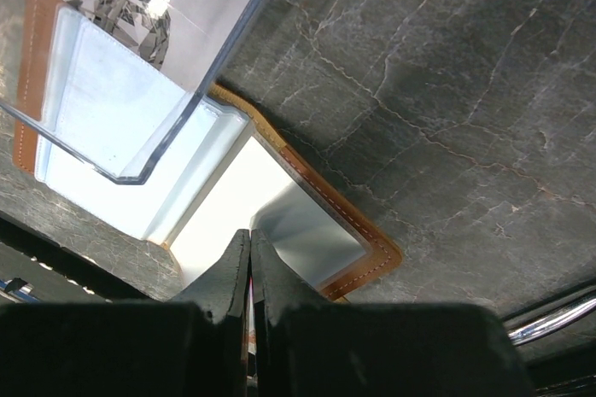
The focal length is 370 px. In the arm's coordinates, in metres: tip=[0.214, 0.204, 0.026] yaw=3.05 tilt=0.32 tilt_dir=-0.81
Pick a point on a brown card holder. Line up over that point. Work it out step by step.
Brown card holder: at (380, 260)
Spot straight below the gripper: (256, 221)
Offset right in the image ≈ 0.050 m
Offset up in the image ≈ 0.006 m (measured in the arm's xy plane; from this camera angle, the point appears below the landing spot)
Image right, in the arm's axes = (cos(yaw), sin(yaw)) = (cos(3.05), sin(3.05)) = (-0.996, 0.091)
Image up, in the arm's axes = (-sin(yaw), cos(yaw)) = (-0.091, -0.996)
Move = offset right × image right + offset up × image up = 0.050 × (-0.996, 0.091) + 0.006 × (-0.091, -0.996) = (-0.050, -0.001) m
Target = tip + move = (0.214, 0.204) + (-0.050, -0.001) = (0.164, 0.203) m
Distance to move = √((-0.050)² + (-0.001)²) = 0.050 m
Already lined up (within 0.02 m)? 0.050 ≥ 0.02, so no
